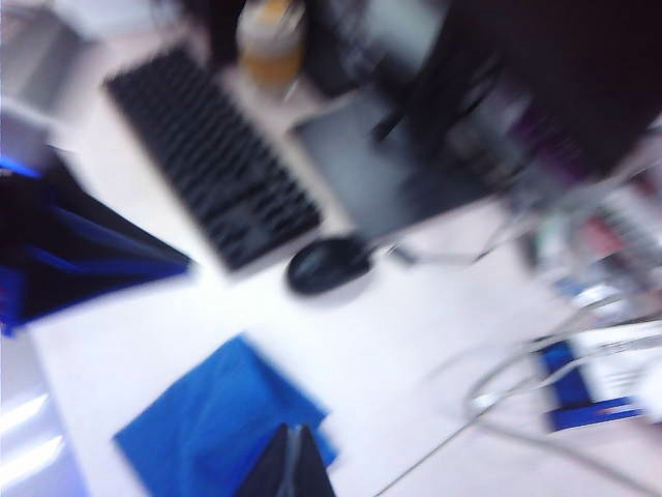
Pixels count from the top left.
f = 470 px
Along whichever side is longest, how long is the black mouse, in mm? Number only.
105
Estimate the black mouse's real width, not how big it looks in the image. [mm] Number only.
61
Next, the distance between the blue rag at pixel column 211, row 425 and the keyboard at pixel column 211, row 156. [mm] Number only.
337
